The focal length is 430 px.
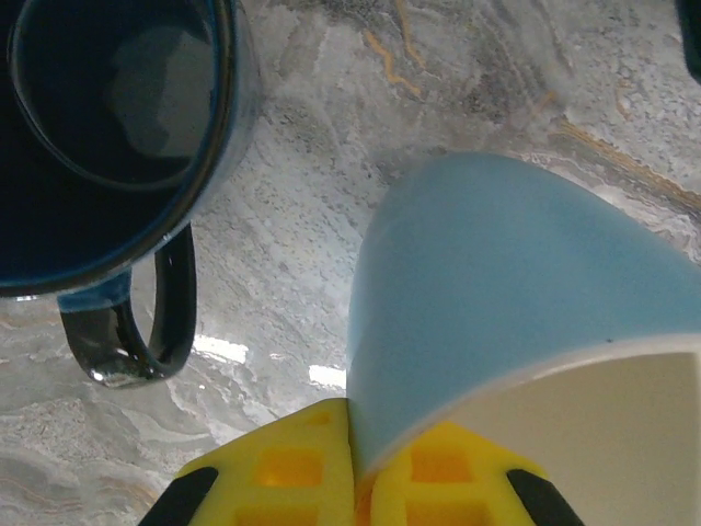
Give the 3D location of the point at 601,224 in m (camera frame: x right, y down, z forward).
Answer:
(0.045, -0.007, 0.078)

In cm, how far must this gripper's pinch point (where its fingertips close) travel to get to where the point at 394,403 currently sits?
3.4

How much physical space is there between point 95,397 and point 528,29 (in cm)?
22.6

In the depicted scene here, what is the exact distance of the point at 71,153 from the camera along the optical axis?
0.488ft

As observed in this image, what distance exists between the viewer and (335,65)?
152mm

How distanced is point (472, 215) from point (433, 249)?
0.039 feet

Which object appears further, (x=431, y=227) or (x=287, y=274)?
(x=287, y=274)

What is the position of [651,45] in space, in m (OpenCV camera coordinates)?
(0.113, -0.083, 0.162)

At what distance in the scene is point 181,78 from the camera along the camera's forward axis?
5.81 inches

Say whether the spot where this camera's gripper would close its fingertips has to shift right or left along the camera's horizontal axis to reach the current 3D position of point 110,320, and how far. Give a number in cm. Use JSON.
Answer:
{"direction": "left", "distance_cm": 6.2}

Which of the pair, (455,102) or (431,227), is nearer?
(431,227)

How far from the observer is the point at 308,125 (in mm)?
157

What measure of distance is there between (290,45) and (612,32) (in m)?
0.120

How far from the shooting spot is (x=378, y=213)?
15.8 centimetres

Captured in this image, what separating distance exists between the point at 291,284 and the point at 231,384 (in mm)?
53

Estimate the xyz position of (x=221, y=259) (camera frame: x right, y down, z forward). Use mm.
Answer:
(-53, -2, 169)

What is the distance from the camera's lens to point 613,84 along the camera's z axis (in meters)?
0.165

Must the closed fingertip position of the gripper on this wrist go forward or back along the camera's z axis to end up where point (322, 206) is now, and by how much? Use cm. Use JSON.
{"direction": "forward", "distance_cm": 7.4}

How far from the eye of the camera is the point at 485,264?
72mm

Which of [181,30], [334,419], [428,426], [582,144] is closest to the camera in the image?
[428,426]

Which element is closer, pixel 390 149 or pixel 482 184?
pixel 482 184

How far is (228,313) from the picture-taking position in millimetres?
176

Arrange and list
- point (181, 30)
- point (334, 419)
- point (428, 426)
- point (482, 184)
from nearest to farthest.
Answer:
point (428, 426) → point (334, 419) → point (482, 184) → point (181, 30)

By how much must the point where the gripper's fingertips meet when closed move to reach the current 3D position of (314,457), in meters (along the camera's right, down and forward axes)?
(-0.008, -0.004, -0.024)

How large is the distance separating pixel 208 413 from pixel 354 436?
0.452 ft

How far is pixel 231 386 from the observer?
186mm

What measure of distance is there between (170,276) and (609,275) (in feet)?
0.486
